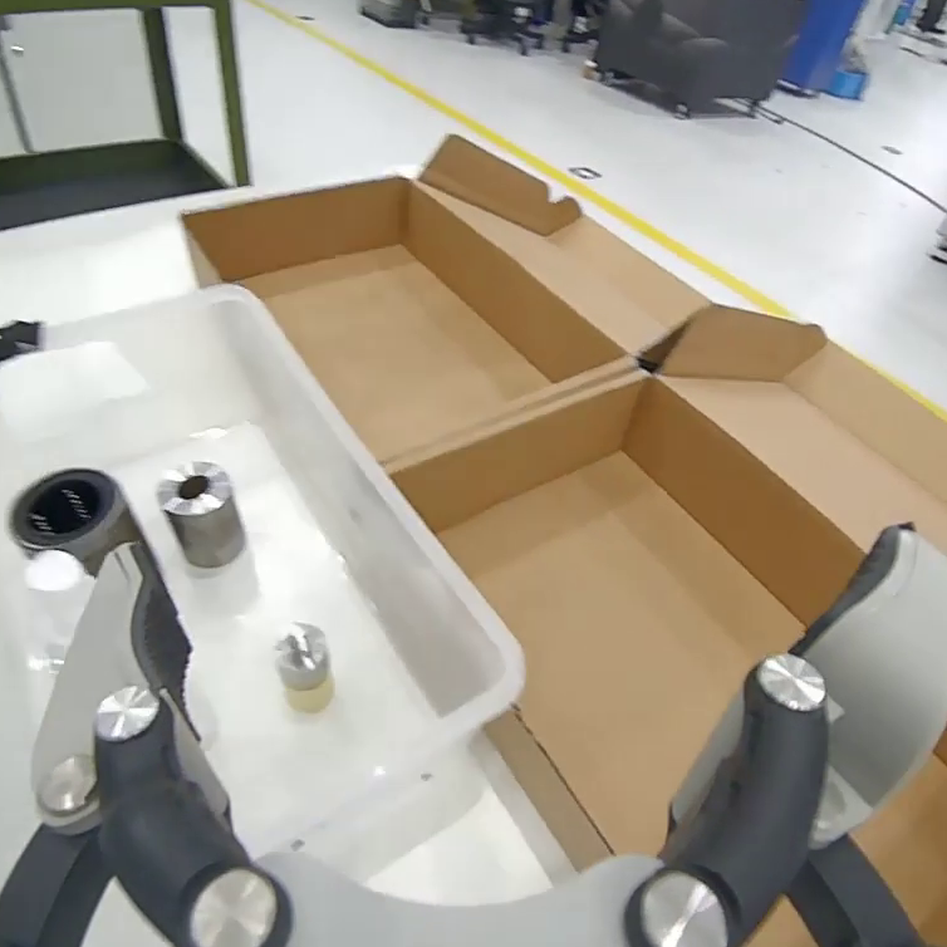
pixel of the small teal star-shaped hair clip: Small teal star-shaped hair clip not found.
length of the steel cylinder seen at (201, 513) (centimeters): 5.7
